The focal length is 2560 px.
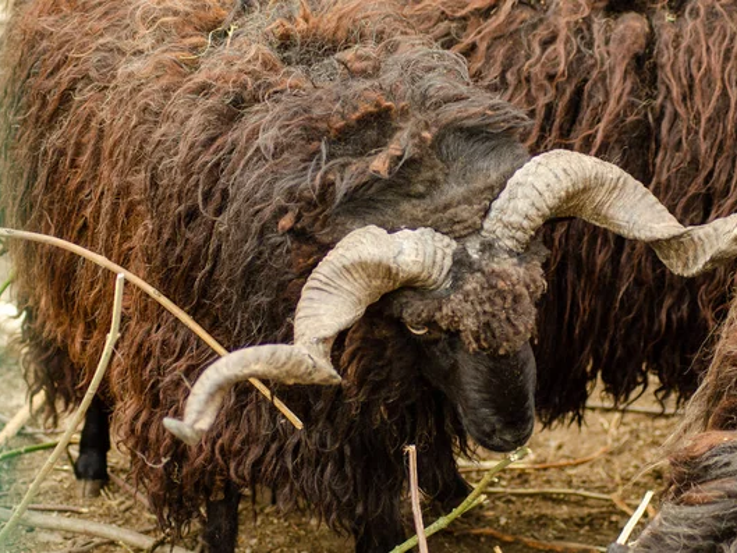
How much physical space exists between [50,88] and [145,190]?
5.77 ft

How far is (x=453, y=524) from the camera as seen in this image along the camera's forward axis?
12.0 m

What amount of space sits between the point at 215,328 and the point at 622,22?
97.3 inches

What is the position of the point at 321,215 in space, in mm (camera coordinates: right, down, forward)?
(-153, -198, 8243)

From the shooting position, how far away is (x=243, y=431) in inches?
363

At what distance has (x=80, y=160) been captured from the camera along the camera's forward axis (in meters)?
10.2

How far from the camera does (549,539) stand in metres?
12.0

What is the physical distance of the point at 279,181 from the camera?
832 centimetres

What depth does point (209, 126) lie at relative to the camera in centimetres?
882

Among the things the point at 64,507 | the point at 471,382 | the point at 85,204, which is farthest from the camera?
the point at 64,507

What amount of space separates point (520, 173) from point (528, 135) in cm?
195

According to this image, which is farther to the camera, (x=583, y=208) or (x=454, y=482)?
(x=454, y=482)

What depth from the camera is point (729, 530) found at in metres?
5.98

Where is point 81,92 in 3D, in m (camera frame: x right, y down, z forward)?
(-1.15, -0.74, 10.23)

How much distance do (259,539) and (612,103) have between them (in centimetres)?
290

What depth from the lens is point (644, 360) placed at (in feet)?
36.4

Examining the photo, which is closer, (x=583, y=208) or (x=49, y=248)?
(x=583, y=208)

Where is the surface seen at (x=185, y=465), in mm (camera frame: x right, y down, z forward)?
(-680, 706, 9527)

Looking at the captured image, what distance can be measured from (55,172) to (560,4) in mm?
2211

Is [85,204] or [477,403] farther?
[85,204]

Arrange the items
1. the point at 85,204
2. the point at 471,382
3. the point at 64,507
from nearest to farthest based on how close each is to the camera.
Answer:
the point at 471,382, the point at 85,204, the point at 64,507

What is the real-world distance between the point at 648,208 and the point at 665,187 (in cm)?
168

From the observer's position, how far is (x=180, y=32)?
9793 millimetres
